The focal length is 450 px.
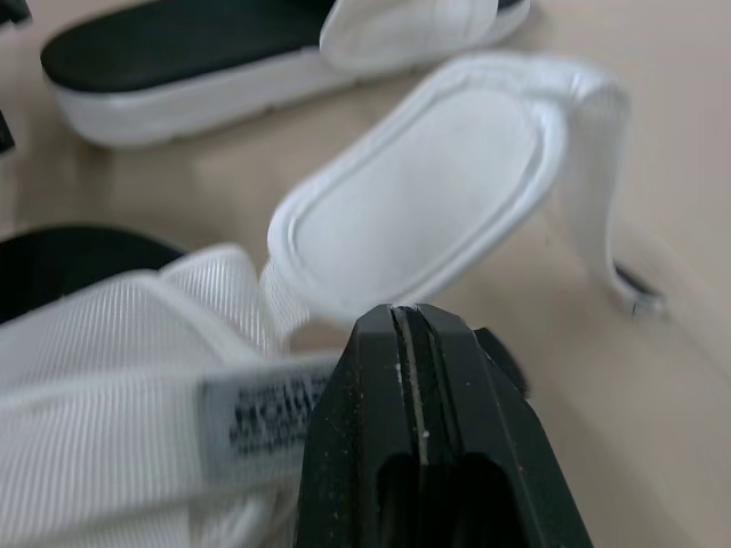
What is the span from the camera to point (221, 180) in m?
0.192

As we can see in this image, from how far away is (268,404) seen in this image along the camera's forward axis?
3.18 inches

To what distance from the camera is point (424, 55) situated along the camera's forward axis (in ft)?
0.731

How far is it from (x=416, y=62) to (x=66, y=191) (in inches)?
6.71

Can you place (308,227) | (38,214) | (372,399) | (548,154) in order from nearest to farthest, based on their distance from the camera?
(372,399), (548,154), (308,227), (38,214)

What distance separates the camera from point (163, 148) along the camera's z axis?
0.655 ft

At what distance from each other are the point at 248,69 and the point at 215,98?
19 mm

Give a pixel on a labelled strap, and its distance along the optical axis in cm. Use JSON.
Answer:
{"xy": [263, 417], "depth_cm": 7.9}

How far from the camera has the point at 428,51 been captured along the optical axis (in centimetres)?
22.2

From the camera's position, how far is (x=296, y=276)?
0.122 meters

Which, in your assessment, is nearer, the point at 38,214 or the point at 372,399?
the point at 372,399

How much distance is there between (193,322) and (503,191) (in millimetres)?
83

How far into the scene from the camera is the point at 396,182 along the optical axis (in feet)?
0.422

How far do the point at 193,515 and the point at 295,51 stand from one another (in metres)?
0.182

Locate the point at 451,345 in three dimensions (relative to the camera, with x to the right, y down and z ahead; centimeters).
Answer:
(1.3, 1.1, 7.1)

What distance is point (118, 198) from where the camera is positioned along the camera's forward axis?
0.609ft

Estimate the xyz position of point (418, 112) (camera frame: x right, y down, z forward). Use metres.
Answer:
(0.015, -0.050, 0.135)

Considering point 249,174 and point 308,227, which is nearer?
point 308,227
